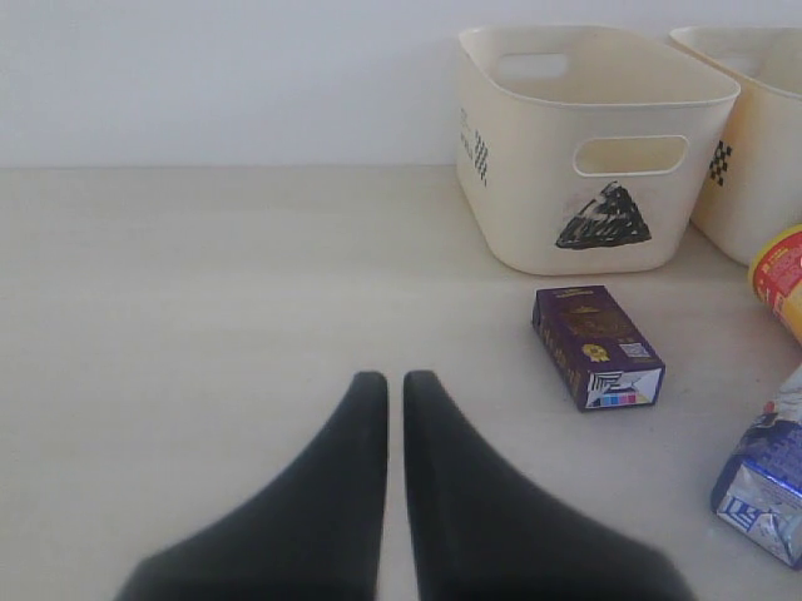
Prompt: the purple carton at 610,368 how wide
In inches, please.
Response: 2.1 inches

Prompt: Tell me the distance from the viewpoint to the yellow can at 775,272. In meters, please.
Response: 0.429 meters

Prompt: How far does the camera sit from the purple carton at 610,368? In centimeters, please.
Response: 35.2 centimeters

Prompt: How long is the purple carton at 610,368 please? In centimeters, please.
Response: 9.1 centimeters

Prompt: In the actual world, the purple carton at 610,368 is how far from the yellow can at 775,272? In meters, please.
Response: 0.168 meters

